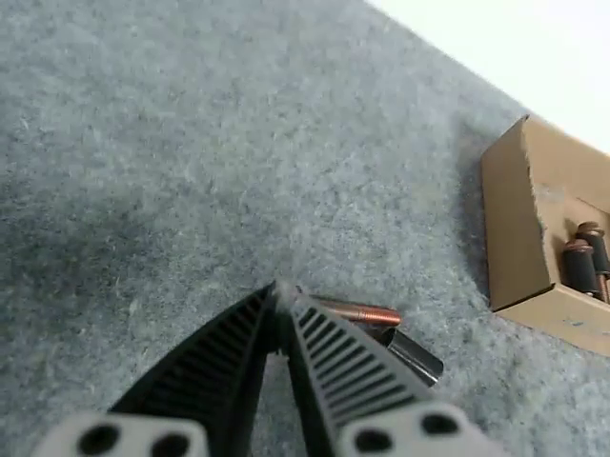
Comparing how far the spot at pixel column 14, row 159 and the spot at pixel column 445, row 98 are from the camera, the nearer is the spot at pixel column 14, row 159.
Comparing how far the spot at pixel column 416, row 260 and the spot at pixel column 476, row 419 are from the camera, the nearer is the spot at pixel column 476, row 419.
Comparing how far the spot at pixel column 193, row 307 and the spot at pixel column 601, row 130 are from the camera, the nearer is the spot at pixel column 193, row 307.
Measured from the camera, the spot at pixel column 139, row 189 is 23.8 cm away.
